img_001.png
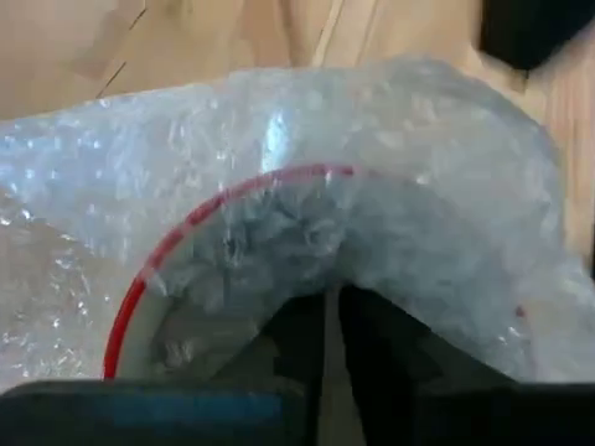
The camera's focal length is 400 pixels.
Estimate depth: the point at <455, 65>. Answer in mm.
Roughly 254 mm from the viewpoint.
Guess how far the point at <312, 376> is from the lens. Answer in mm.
About 63 mm from the camera.
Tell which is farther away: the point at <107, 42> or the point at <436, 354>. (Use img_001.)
The point at <107, 42> is the more distant one.
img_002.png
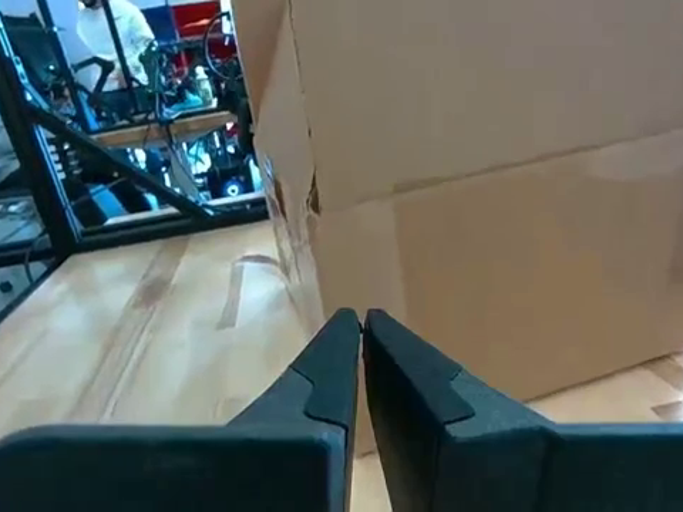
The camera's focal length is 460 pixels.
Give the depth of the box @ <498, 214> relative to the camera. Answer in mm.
Depth: 232 mm.
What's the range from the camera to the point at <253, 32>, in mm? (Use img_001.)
About 220 mm from the camera.
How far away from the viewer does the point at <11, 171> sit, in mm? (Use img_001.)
Maybe 171 mm.
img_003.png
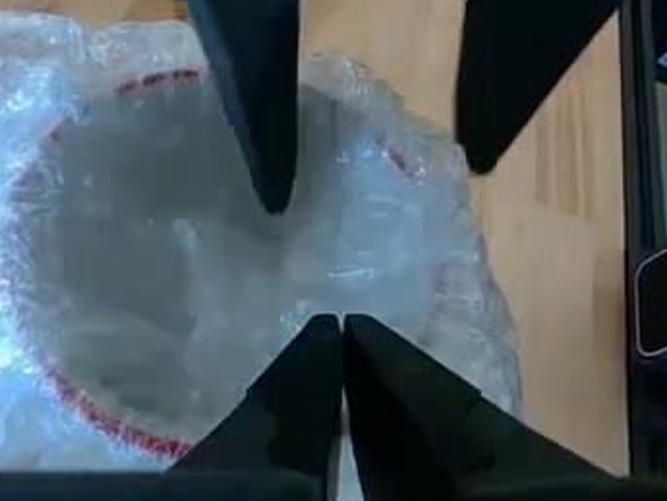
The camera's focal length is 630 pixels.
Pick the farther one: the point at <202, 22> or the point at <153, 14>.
The point at <153, 14> is further.
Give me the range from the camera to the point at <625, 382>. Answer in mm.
Maybe 253 mm.
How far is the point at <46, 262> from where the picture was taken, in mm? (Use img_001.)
I'd say 166 mm.
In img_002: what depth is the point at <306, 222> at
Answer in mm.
Close to 212 mm.
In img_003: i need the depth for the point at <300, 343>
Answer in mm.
It's about 91 mm away.
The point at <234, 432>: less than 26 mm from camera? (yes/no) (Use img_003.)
No.
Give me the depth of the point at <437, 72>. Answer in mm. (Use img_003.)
Looks like 314 mm.
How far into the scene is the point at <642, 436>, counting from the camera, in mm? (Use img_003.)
Around 241 mm.
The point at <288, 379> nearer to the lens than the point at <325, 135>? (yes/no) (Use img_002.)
Yes.
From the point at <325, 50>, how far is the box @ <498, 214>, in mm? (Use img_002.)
116 mm
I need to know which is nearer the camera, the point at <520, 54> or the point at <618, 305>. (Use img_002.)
Pretty sure it's the point at <520, 54>.
